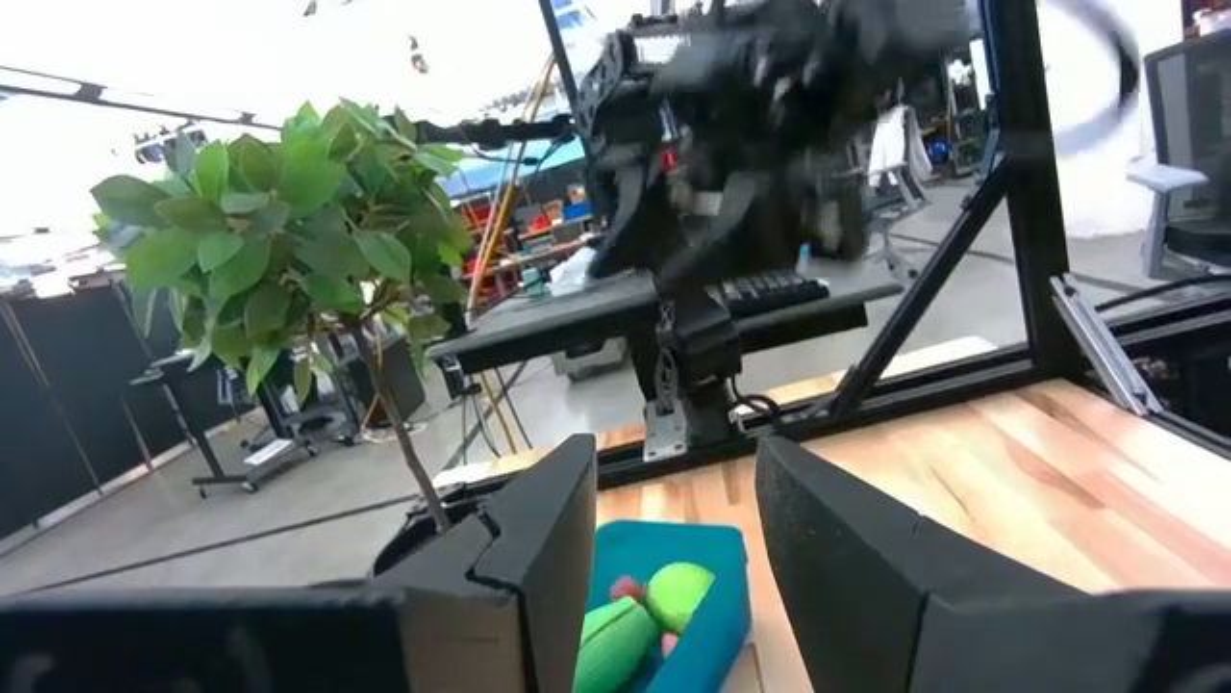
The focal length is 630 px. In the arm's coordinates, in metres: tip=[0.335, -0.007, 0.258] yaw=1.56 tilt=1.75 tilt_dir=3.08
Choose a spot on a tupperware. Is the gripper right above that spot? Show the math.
Tupperware: pixel (712, 561)
Going straight down, the gripper lands: below the image
Gap right in the image ≈ 0.003 m
Gap up in the image ≈ 0.335 m
Image right, in the arm's axes = (cos(yaw), sin(yaw)) = (cos(1.56), sin(1.56)) = (0.011, 1.000)
Image up, in the arm's axes = (-sin(yaw), cos(yaw)) = (-1.000, 0.011)
Move = gap right × image right + gap up × image up = 0.003 × (0.011, 1.000) + 0.335 × (-1.000, 0.011) = (-0.335, 0.007) m
Goal = tip + move = (0.335, -0.007) + (-0.335, 0.007) = (0.000, 0.000) m
Distance to move = √((-0.335)² + 0.007²) = 0.335 m
Lined up (within 0.02 m)? 0.335 ≥ 0.02, so no
